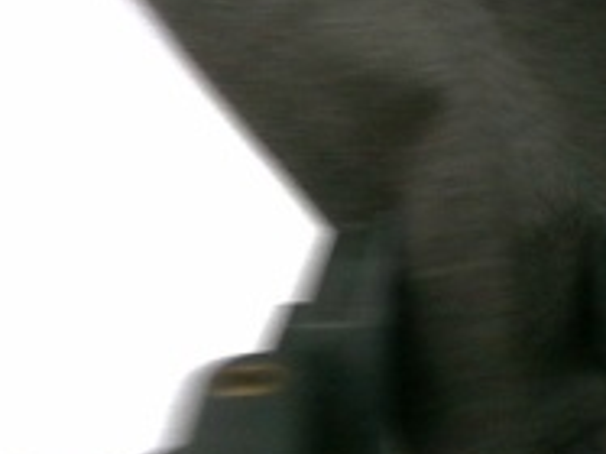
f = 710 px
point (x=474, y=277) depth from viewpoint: 8.6 cm.
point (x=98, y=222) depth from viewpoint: 11.1 cm.
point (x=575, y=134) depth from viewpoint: 9.2 cm.
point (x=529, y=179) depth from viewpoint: 8.8 cm.
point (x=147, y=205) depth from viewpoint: 11.1 cm.
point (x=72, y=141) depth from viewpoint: 11.2 cm.
